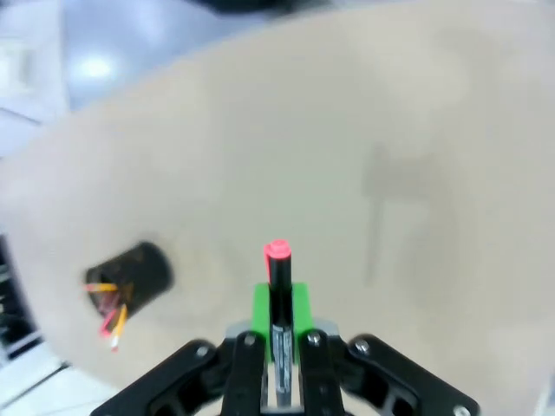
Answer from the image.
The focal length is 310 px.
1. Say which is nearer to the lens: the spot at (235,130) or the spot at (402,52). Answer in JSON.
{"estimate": "spot at (402,52)"}
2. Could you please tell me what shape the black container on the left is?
It is roughly cylindrical, like a cup.
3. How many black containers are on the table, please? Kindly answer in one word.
One
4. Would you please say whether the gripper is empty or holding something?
The gripper is holding a slim object that looks like a pen or marker.
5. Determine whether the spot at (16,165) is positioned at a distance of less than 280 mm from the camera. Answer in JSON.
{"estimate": false}
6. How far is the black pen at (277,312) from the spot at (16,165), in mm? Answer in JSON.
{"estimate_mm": 745}
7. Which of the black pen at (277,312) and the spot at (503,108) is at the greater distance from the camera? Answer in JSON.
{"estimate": "spot at (503,108)"}
